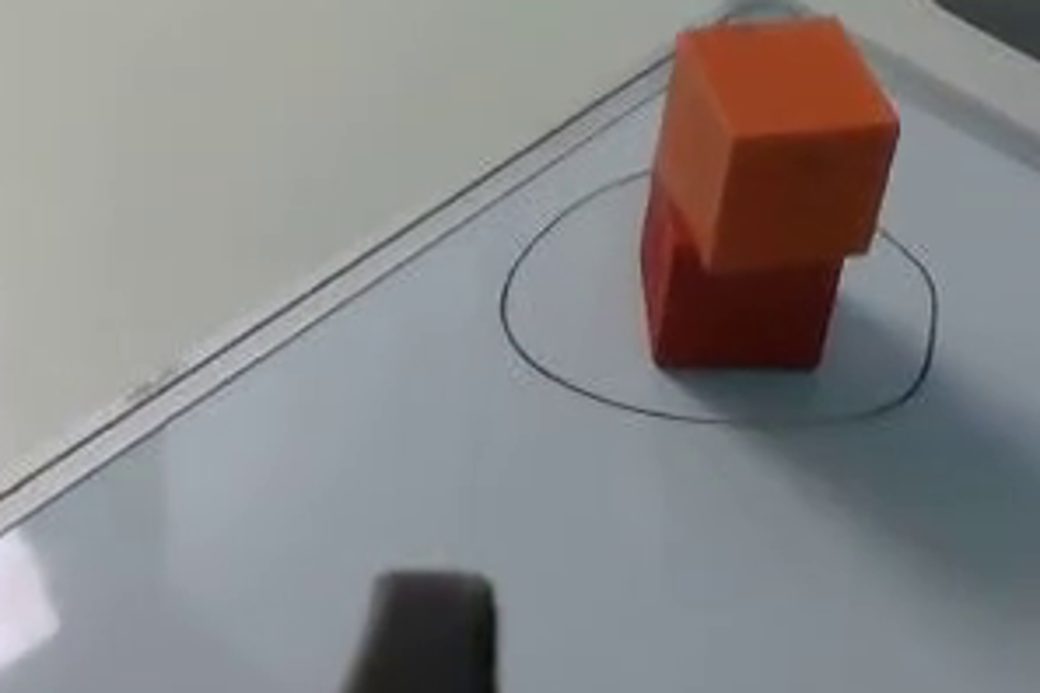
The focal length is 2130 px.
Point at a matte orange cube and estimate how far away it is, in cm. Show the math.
Position in the image: (782, 127)
Edges: (767, 21), (786, 262)
Apparent size = sqrt((786 - 767)**2 + (262 - 21)**2) = 242 px
True size ~ 6.9 cm
Distance = focal length * true size / apparent size = 2130 * 6.9 / 242 = 60.7 cm
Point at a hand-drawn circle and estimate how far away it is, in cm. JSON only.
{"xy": [572, 306], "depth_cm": 66.7}
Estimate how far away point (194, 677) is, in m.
0.56
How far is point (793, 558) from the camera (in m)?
0.59
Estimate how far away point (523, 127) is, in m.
0.74
